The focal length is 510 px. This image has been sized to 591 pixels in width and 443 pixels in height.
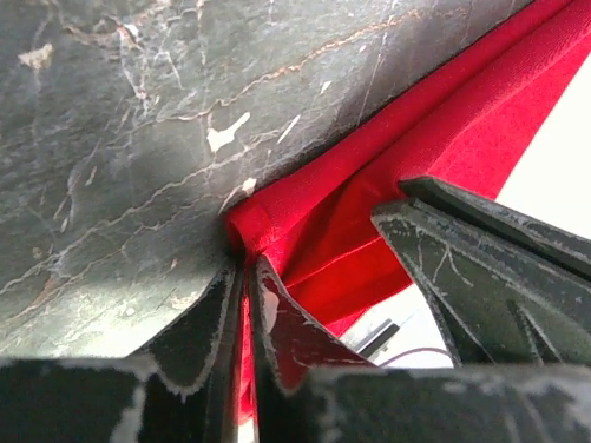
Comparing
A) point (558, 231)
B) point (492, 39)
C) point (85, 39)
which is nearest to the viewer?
point (85, 39)

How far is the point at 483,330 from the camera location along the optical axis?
0.133 metres

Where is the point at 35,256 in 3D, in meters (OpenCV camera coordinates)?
(-0.045, 0.006, 0.085)

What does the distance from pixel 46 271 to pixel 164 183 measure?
0.089 ft

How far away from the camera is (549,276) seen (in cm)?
11.3

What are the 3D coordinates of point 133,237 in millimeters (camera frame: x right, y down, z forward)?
(-34, 3, 103)

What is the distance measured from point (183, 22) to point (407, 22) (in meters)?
0.074

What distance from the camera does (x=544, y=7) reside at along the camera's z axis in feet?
0.619

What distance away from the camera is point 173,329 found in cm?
9.0

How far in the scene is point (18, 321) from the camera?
93 millimetres

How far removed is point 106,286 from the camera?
0.354 feet

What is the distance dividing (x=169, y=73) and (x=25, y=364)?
58 mm

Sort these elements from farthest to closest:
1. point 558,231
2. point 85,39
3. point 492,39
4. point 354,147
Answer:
1. point 492,39
2. point 354,147
3. point 558,231
4. point 85,39

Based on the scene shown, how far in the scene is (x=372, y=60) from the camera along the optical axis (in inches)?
5.09

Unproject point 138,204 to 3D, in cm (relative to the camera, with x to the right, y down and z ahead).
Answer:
(-3.1, -0.3, 9.7)

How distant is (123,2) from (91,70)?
10 mm

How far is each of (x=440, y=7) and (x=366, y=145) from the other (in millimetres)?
42

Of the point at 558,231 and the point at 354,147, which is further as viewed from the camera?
the point at 354,147

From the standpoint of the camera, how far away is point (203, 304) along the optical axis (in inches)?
4.02

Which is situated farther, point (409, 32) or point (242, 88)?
point (409, 32)

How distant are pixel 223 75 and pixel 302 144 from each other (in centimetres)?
4.4

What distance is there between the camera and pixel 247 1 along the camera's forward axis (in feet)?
0.269

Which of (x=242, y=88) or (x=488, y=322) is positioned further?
(x=488, y=322)
